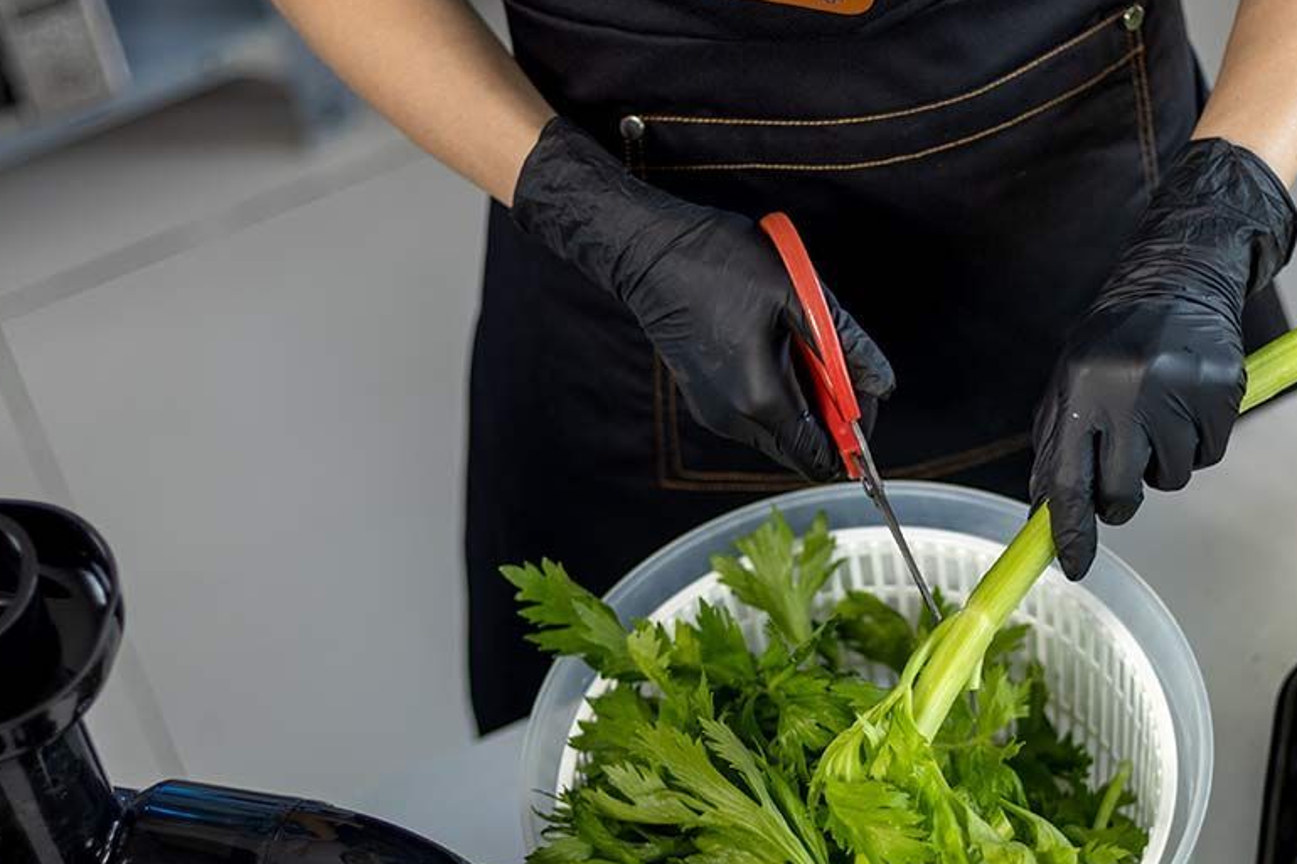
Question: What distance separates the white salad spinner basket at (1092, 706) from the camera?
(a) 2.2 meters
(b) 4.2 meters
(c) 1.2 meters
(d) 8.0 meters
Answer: c

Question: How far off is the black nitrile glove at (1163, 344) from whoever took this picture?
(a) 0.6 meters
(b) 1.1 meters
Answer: b

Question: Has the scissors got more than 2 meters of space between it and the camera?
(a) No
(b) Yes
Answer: a

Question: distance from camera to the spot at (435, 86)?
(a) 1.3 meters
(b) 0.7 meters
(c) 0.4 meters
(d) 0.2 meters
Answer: a

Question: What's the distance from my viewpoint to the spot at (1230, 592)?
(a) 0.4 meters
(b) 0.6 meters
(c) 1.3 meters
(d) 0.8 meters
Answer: c

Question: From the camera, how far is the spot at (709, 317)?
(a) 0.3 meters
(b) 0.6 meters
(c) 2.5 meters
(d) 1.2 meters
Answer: d

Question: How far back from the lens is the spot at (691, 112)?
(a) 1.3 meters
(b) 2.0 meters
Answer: a

